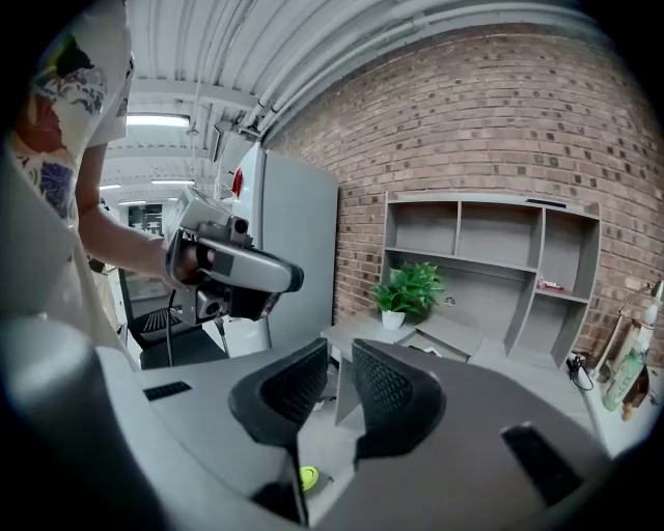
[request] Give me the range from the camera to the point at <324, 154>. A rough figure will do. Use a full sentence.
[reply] The distance from the camera to the point at <324, 154> comes out to 1130 mm.
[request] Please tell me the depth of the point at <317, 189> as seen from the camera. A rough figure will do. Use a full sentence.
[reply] Along the camera's viewing axis, the point at <317, 189> is 876 mm out.
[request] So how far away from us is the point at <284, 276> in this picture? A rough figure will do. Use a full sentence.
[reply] The point at <284, 276> sits 121 mm from the camera.
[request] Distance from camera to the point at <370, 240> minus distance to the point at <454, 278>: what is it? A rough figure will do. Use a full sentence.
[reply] The camera's distance to the point at <370, 240> is greater than its distance to the point at <454, 278> by 322 mm.
